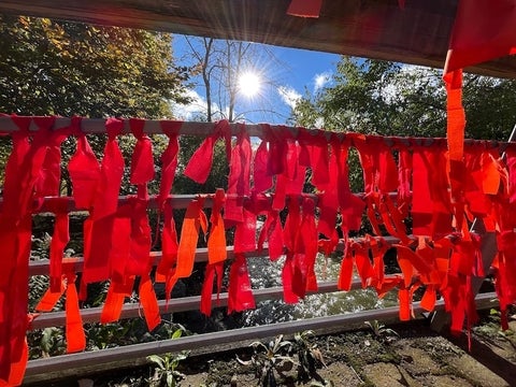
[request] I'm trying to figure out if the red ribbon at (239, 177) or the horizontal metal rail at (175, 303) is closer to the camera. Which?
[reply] The red ribbon
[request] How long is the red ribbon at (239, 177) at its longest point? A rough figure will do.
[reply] About 0.3m
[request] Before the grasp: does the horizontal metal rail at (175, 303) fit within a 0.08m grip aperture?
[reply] Yes
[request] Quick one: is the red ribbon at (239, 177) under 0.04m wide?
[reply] No
